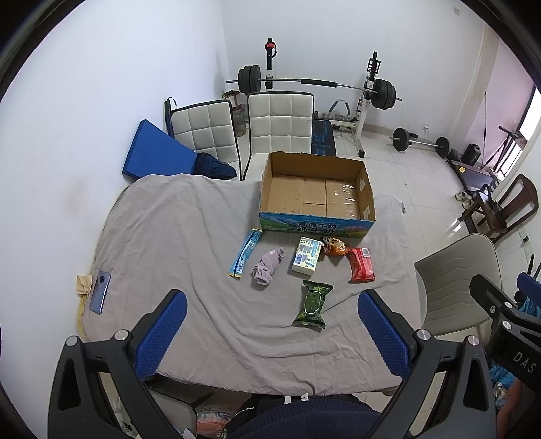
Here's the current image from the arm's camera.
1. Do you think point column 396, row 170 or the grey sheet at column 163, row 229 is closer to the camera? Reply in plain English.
Closer: the grey sheet at column 163, row 229
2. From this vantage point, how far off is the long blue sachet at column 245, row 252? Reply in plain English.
It's 575 mm away.
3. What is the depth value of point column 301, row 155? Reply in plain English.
Roughly 640 mm from the viewpoint.
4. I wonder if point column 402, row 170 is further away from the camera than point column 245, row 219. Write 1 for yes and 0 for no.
1
